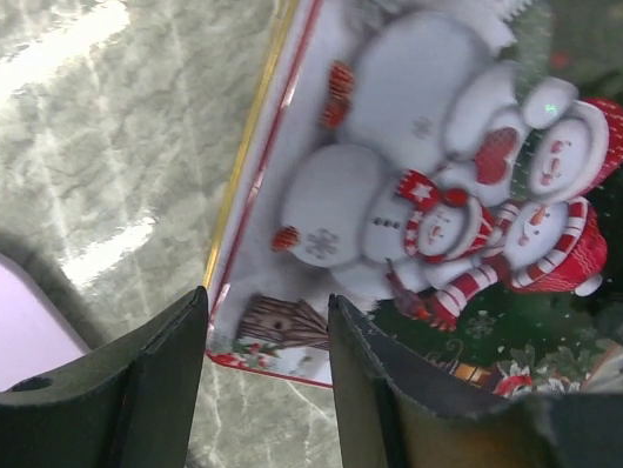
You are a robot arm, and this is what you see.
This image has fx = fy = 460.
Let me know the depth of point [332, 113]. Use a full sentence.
Along the camera's viewing axis, point [332, 113] is 13.8 cm out.

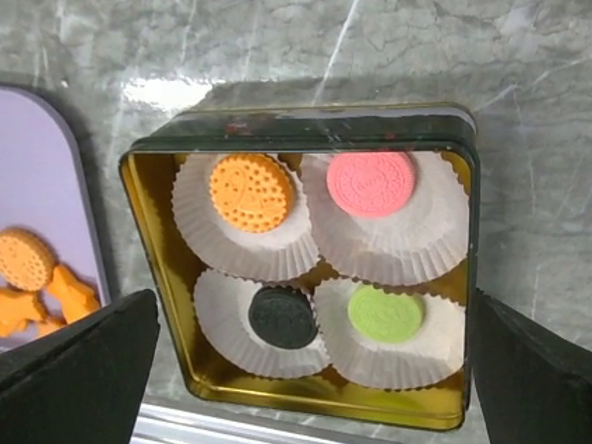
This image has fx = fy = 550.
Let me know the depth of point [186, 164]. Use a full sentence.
Along the camera's viewing axis, point [186, 164] is 29.9 cm out.

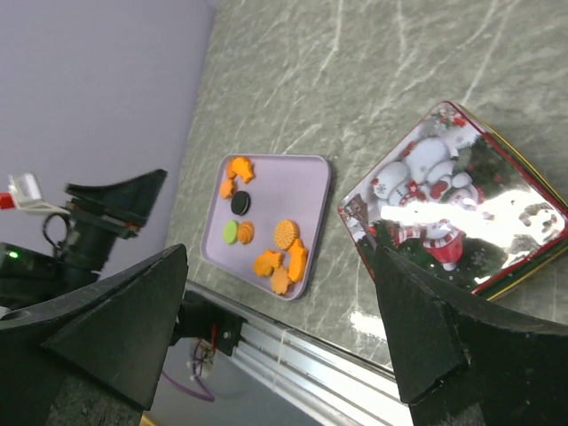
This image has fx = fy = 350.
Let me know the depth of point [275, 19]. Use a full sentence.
Along the camera's viewing axis, point [275, 19] is 70.4 cm out.

